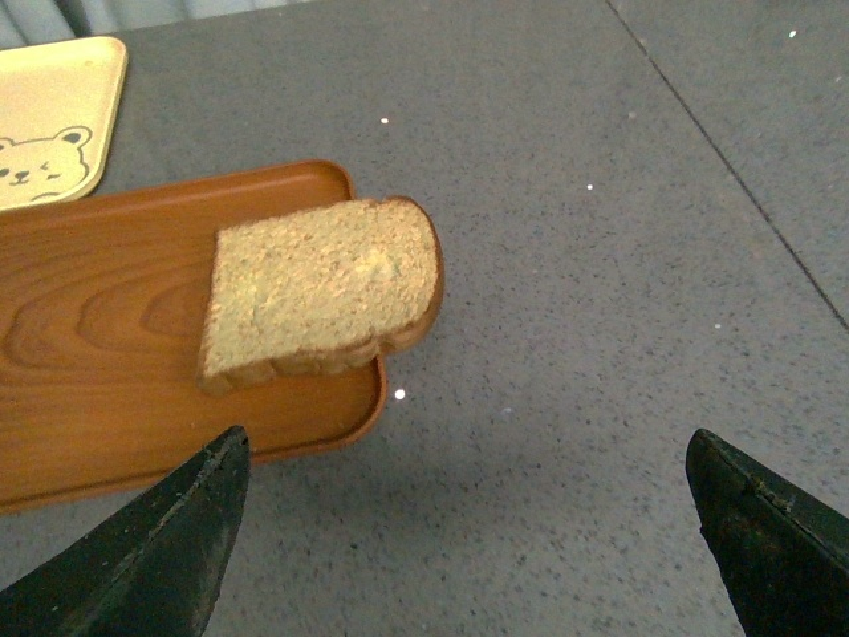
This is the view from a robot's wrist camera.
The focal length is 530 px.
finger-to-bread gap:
21.8cm
